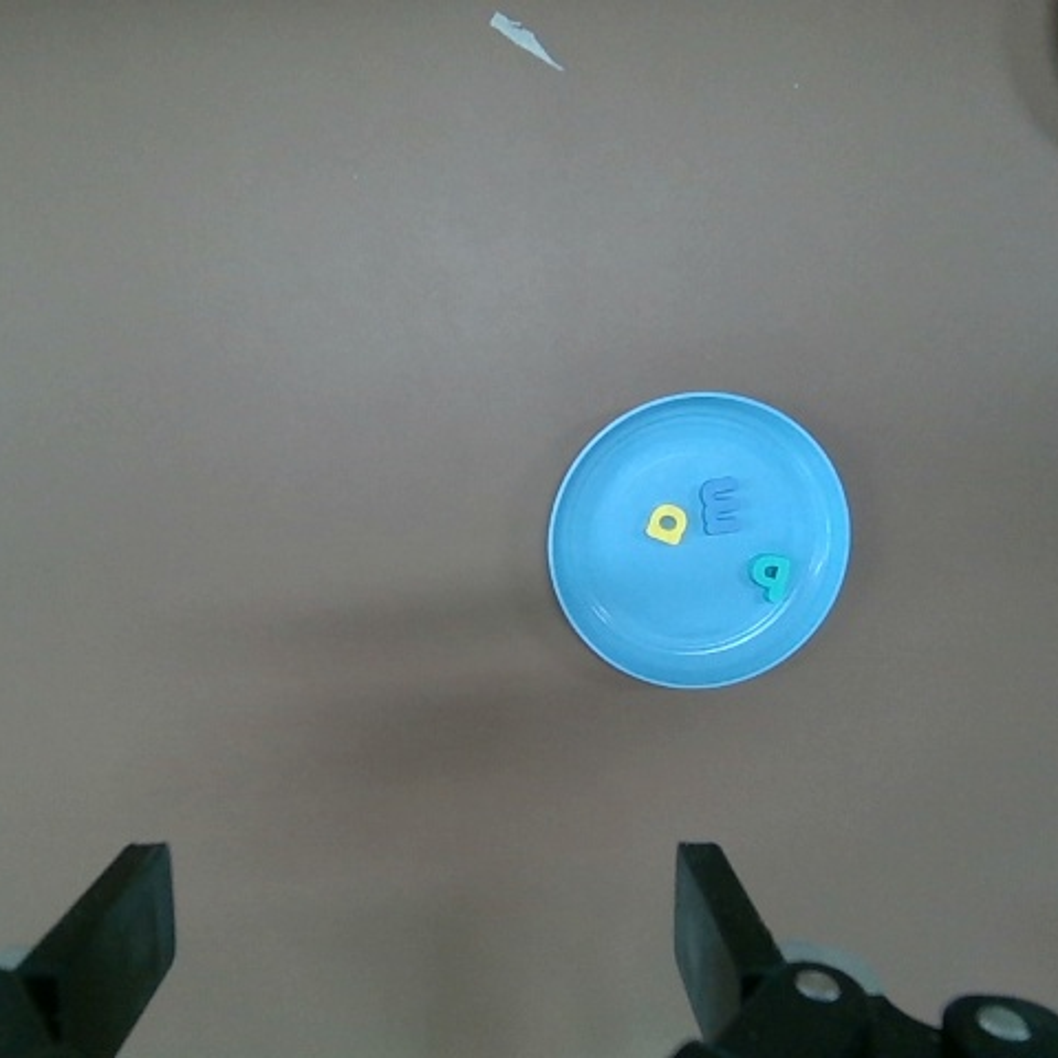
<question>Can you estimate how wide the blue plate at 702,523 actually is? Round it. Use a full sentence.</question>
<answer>For the blue plate at 702,523, the width is 19 cm.</answer>
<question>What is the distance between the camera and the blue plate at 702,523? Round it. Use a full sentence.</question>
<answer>The camera depth at the blue plate at 702,523 is 57 cm.</answer>
